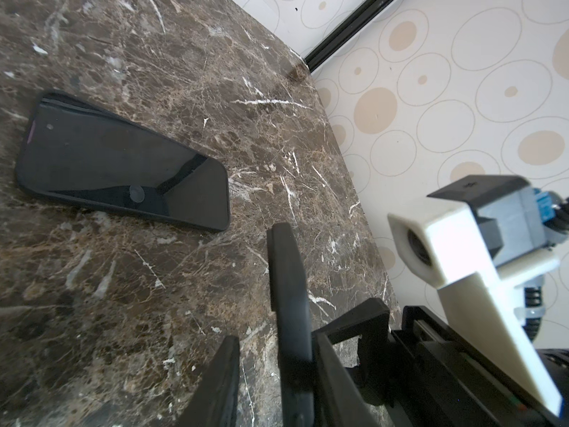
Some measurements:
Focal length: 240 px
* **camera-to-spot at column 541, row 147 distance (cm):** 46.1
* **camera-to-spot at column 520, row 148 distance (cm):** 47.7
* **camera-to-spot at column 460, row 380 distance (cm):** 10.9
